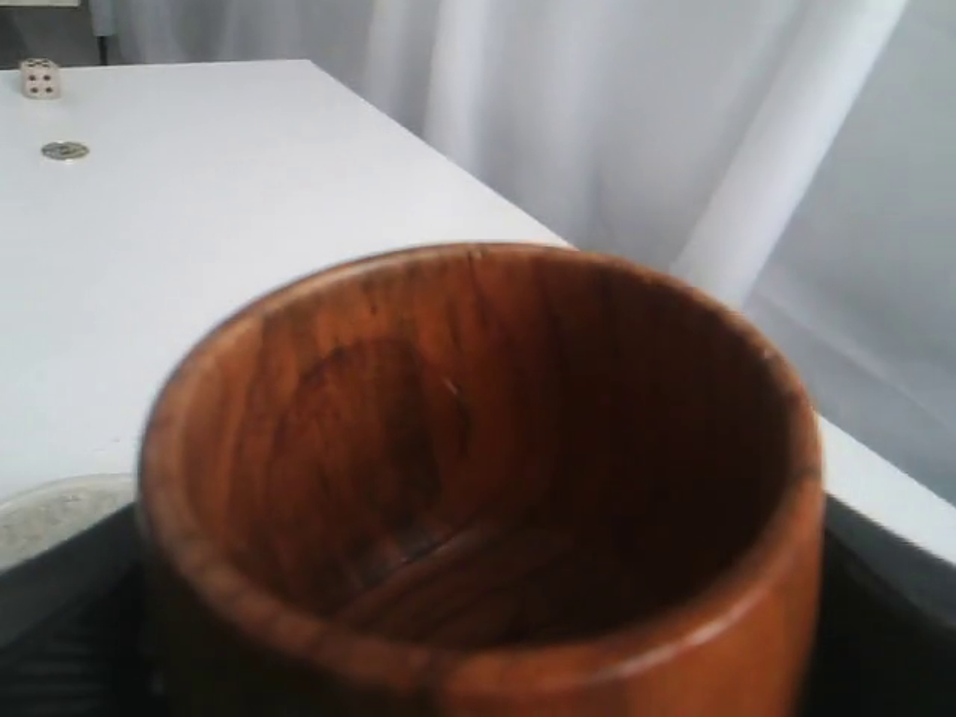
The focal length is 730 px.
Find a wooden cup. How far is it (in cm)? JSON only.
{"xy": [483, 478], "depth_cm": 12.8}
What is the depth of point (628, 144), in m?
0.682
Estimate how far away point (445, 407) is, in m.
0.122
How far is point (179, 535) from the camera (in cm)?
7.0
